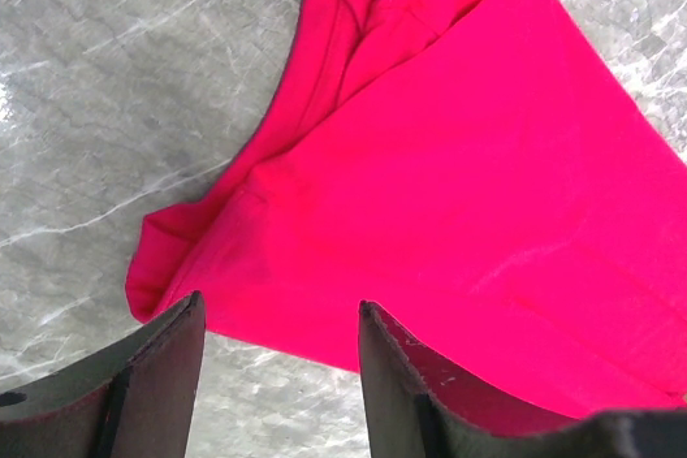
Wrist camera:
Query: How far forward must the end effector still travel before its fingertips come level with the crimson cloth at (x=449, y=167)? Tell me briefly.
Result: Something like 14.6 centimetres.
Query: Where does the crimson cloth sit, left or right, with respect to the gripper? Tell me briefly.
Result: Going by the photo, right.
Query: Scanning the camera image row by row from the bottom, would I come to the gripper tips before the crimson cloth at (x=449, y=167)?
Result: Yes.
